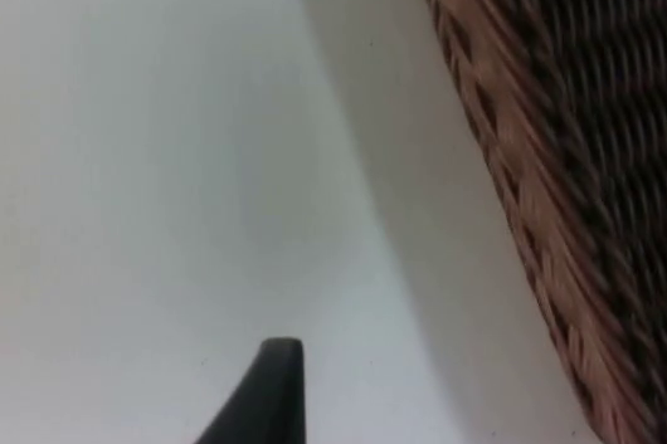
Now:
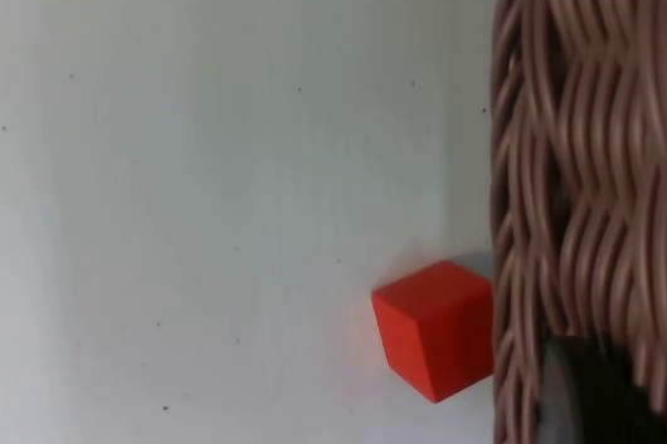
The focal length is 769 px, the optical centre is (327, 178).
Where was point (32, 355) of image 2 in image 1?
out of view
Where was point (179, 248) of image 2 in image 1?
out of view
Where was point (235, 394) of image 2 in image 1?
out of view
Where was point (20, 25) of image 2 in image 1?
out of view
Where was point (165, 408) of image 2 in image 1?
out of view
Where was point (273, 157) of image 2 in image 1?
out of view
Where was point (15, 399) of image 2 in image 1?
out of view
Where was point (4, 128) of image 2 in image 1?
out of view
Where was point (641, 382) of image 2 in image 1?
on the gripper
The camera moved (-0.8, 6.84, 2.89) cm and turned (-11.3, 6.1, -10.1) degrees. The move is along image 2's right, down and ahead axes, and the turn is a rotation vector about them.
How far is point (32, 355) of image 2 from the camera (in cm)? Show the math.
Match in image 1: out of view, so can't triangulate
Depth by eye ≈ 21.1 cm
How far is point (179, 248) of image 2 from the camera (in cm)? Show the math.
Match in image 1: out of view, so can't triangulate
Depth by eye ≈ 22.2 cm
